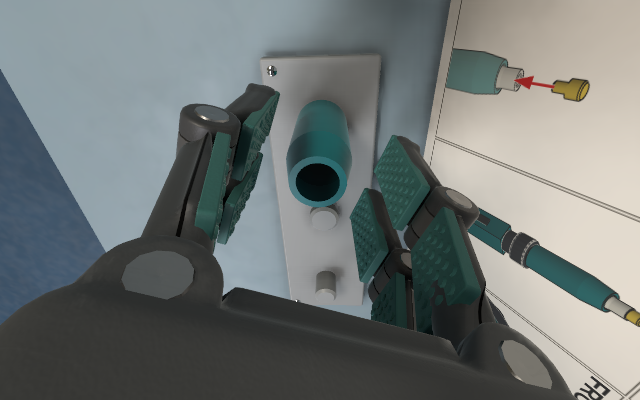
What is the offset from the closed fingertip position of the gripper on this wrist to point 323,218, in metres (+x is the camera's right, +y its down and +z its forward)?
(0.003, 0.023, 0.089)

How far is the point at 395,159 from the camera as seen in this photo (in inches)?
4.78

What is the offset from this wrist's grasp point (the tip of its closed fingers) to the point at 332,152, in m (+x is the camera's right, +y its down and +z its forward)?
(0.006, -0.011, -0.005)

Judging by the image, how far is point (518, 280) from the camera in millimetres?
164

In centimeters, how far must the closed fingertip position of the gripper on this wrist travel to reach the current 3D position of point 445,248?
6.7

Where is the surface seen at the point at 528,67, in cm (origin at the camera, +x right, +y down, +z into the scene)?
(9.2, -5.8, 13.0)

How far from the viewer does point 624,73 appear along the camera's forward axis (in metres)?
0.104

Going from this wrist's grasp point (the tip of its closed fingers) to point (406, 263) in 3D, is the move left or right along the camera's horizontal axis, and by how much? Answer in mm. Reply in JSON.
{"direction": "right", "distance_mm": 32}

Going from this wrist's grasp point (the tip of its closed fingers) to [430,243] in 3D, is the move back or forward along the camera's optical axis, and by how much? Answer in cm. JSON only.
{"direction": "back", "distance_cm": 4.3}

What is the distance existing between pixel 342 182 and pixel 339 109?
6.9 cm

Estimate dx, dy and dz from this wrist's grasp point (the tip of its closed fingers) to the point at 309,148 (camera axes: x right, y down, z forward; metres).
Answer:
(-0.004, -0.012, -0.005)

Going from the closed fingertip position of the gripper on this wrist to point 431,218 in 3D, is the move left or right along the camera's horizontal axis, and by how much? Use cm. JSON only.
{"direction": "right", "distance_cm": 3.6}

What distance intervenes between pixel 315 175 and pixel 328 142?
3.3 centimetres

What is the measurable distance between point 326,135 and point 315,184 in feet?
0.094

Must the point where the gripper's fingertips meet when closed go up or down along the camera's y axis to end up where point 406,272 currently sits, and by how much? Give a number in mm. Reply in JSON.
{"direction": "down", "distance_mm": 35}

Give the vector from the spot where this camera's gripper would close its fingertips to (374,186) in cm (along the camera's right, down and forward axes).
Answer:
(4.2, -0.1, 9.2)

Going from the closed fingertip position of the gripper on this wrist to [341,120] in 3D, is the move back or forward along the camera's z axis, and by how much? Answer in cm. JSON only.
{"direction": "forward", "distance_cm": 3.2}

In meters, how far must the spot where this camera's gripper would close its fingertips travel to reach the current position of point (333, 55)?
0.083

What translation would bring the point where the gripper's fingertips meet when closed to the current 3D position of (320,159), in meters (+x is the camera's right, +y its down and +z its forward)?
(0.001, -0.007, -0.009)

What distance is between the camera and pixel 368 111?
0.598 feet
